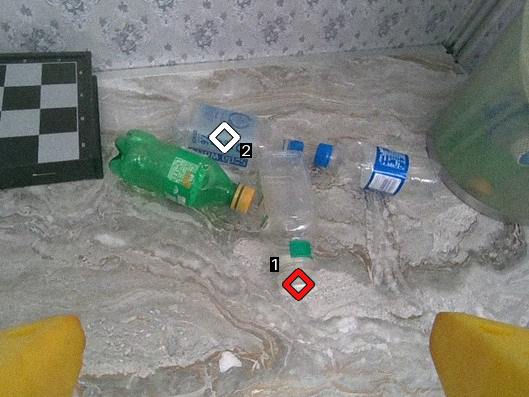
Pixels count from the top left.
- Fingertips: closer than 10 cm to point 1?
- No.
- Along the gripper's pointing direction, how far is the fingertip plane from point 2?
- Looks like 33.4 cm.
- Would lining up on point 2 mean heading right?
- No.
